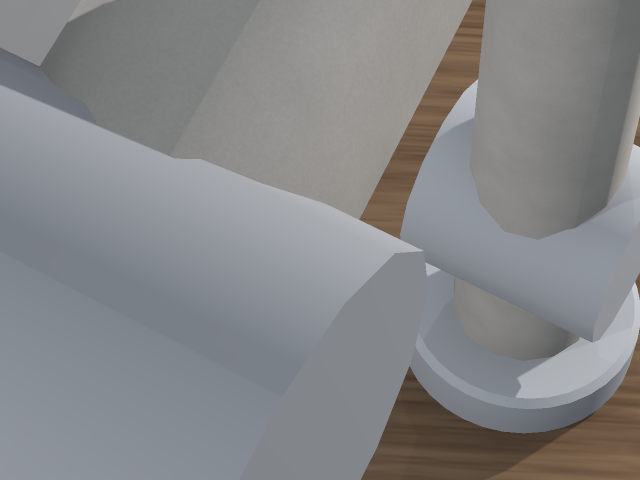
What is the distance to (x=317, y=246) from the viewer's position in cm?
34.8

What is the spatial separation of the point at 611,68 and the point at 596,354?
0.254 m

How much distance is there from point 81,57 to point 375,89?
6.0cm

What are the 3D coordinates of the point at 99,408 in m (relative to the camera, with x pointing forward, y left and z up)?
(0.330, 0.038, -0.029)

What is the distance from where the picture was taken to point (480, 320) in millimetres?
988

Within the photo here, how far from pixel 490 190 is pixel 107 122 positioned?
1.773ft

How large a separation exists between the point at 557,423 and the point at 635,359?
0.066 m

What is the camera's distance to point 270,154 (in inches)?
14.55

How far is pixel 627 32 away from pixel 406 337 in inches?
15.95

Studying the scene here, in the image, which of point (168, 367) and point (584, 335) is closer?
point (168, 367)

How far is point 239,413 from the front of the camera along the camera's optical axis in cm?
32.5

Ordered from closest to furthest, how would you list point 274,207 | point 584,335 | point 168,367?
point 168,367 → point 274,207 → point 584,335

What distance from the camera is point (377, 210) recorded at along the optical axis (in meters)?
1.094

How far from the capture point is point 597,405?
3.332 feet

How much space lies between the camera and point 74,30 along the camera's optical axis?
0.392 metres

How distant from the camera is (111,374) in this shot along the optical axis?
1.086 feet

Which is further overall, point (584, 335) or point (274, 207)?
point (584, 335)

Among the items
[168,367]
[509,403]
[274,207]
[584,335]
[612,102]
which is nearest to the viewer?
[168,367]

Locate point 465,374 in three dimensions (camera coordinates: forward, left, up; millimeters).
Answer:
(996, -76, -70)

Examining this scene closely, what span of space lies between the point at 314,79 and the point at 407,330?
0.056 meters

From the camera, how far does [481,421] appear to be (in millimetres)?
1010

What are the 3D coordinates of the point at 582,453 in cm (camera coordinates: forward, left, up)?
(101.1, -13.9, -11.3)
